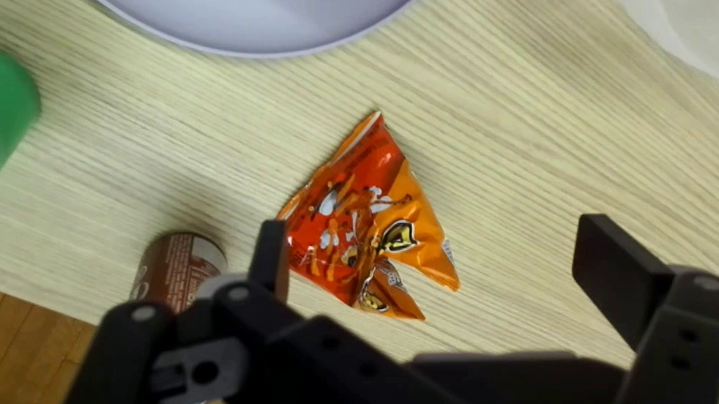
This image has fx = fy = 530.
**Work out how far the surface at (36, 345) is from the camera's viewpoint.**
about 117.6 cm

**Distance of the surface at (167, 45) from the lens?**
about 29.7 cm

**I'm trying to figure out if the surface at (255, 116) or the surface at (599, 397) is closer to the camera. Which?**
the surface at (599, 397)

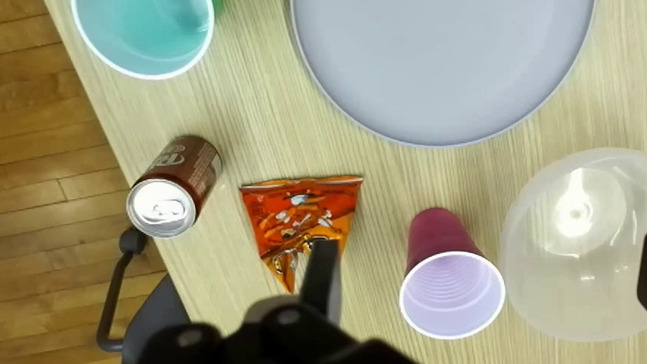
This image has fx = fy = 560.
**Work out how far the orange snack bag at (304, 212) is from the camera's viewpoint.**
about 54.0 cm

**Distance of the grey plate at (442, 27) from the lens?**
about 49.7 cm

**I'm trying to figure out if the surface at (504, 147) or the surface at (136, 250) is closer to the camera. Which?**
the surface at (504, 147)

